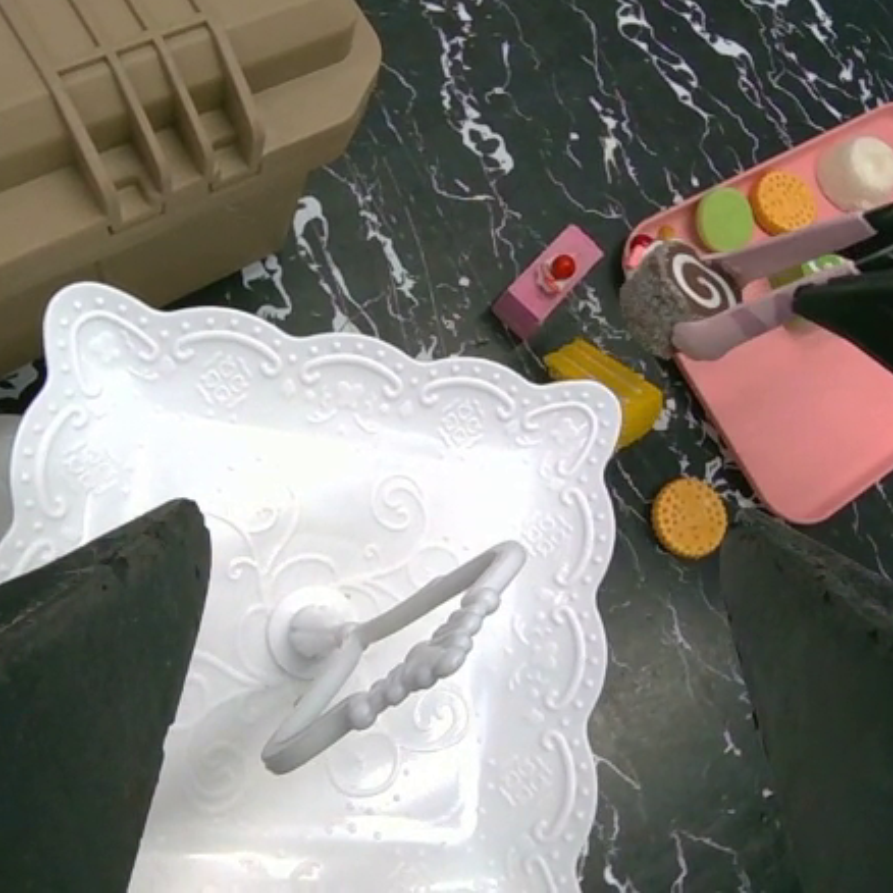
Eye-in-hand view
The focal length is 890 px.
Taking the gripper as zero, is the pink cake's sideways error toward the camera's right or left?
Right
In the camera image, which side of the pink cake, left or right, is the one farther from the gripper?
Right
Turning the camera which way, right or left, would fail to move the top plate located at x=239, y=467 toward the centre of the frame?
Right
